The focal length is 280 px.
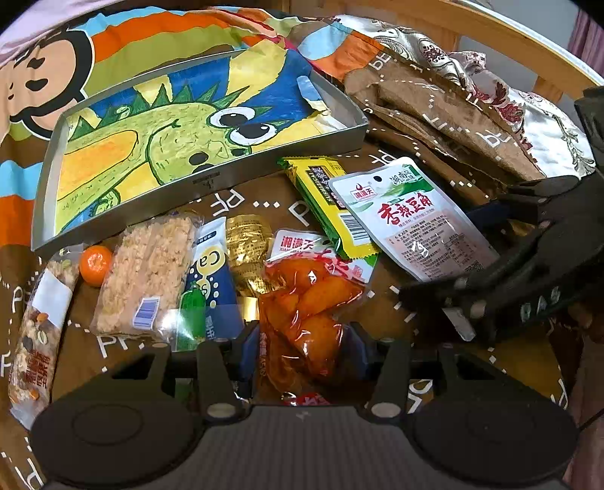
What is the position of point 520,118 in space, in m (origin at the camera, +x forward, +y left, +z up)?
(0.199, -0.229, 0.152)

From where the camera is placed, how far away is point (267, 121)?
28.6 centimetres

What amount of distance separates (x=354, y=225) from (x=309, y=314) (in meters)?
0.077

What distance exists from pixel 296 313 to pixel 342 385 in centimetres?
4.6

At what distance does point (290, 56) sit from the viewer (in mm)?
318

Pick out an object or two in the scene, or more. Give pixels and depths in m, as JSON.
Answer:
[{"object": "small orange tangerine", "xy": [96, 264], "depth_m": 0.174}, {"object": "brown printed cloth", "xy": [264, 196], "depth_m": 0.229}]

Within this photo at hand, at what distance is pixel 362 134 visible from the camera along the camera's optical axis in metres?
0.253

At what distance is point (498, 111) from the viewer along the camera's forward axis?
0.681 feet

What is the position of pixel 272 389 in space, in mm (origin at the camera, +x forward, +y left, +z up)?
(132, 16, -66)

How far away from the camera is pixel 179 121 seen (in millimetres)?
280

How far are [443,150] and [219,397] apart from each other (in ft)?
0.928

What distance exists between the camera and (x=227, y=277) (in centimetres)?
17.5

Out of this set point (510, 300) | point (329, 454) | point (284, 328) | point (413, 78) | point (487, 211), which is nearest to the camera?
point (329, 454)

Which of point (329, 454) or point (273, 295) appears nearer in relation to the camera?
point (329, 454)

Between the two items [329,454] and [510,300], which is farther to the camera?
[510,300]

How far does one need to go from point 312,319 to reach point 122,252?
15.4 centimetres

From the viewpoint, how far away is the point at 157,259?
17.1 centimetres

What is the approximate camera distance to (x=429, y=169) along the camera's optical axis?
9.08 inches
